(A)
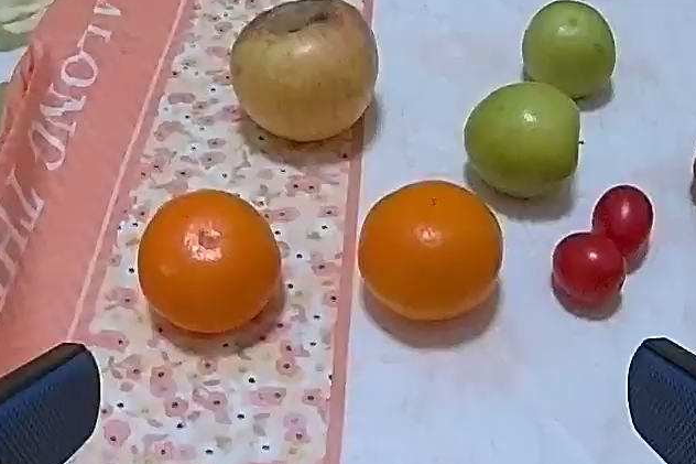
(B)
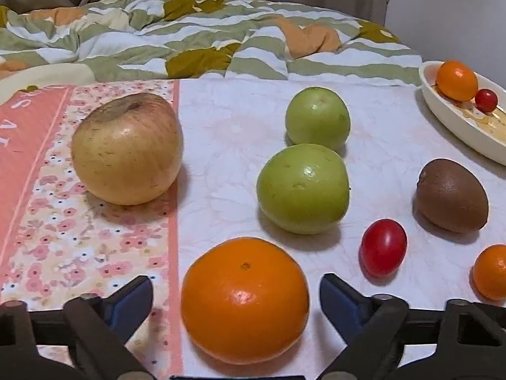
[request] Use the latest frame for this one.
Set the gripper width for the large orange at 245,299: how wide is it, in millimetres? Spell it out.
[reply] Fifty-three millimetres.
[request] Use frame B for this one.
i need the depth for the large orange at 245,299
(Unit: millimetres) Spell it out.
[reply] One hundred twenty-four millimetres.
